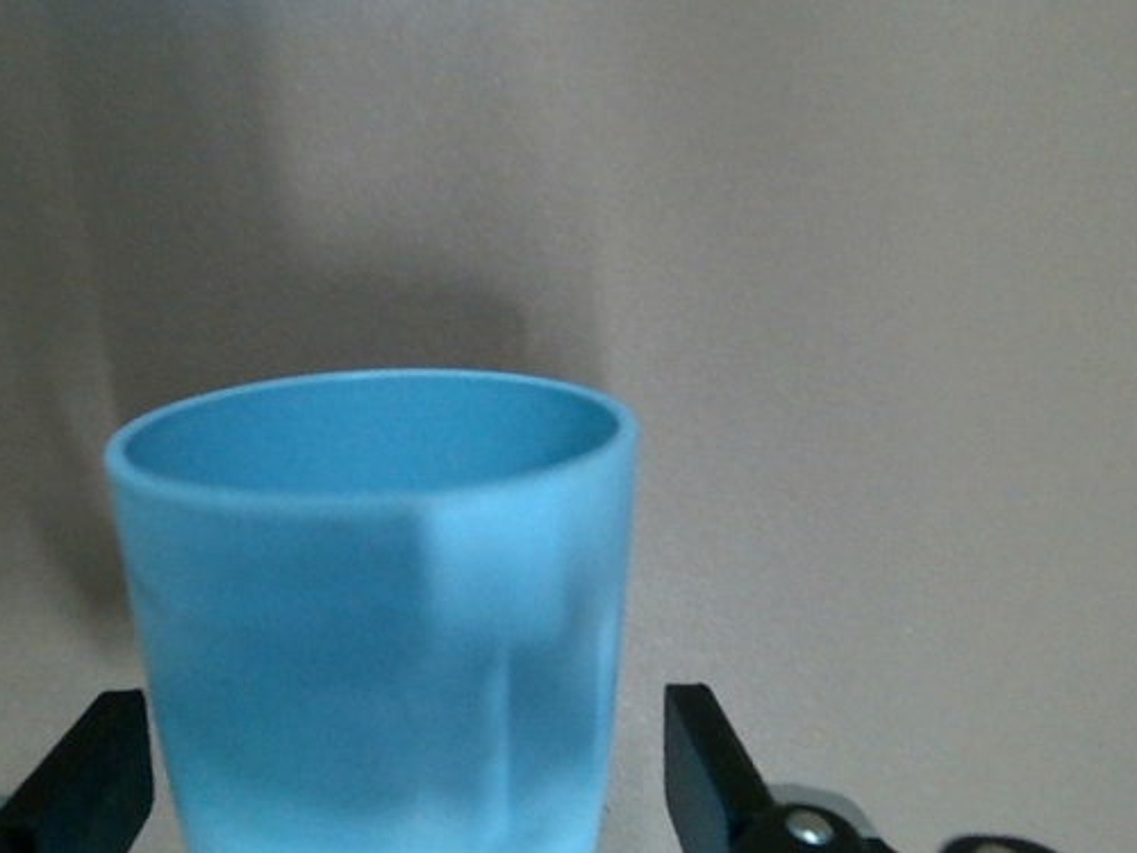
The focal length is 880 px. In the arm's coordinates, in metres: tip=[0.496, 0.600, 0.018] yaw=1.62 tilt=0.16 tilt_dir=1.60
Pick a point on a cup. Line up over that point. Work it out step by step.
Cup: pixel (378, 558)
Going straight down, the gripper lands at: (409, 706)
Error right in the image ≈ -0.009 m
Error up in the image ≈ 0.044 m
Image right, in the arm's axes = (cos(yaw), sin(yaw)) = (cos(1.62), sin(1.62)) = (-0.049, 0.999)
Image up, in the arm's axes = (-sin(yaw), cos(yaw)) = (-0.999, -0.049)
Move = error right × image right + error up × image up = -0.009 × (-0.049, 0.999) + 0.044 × (-0.999, -0.049) = (-0.044, -0.011) m
Target = tip + move = (0.496, 0.600) + (-0.044, -0.011) = (0.452, 0.589) m
Length of the move = √((-0.044)² + (-0.011)²) = 0.045 m
Lined up before the move (within 0.02 m)? 0.045 ≥ 0.02, so no
